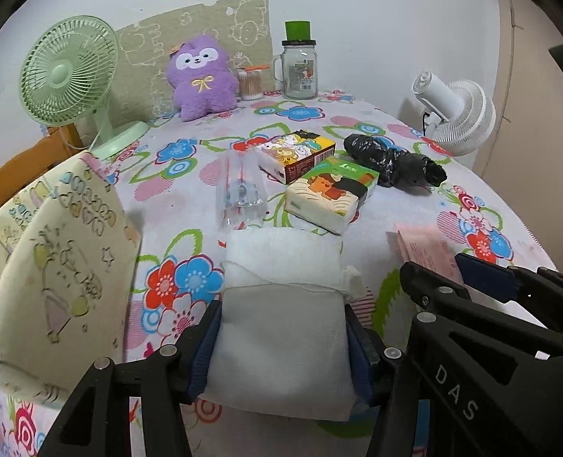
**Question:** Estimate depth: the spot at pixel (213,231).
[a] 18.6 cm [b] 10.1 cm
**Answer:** a

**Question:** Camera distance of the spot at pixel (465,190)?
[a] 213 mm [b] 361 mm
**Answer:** a

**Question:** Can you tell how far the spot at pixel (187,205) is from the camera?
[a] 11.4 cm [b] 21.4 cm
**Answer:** b

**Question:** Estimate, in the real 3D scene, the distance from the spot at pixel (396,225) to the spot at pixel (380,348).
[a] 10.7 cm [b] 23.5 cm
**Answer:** a

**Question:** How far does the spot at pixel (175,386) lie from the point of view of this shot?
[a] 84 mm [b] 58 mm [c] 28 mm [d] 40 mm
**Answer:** b

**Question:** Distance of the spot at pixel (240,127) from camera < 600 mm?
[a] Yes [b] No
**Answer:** a

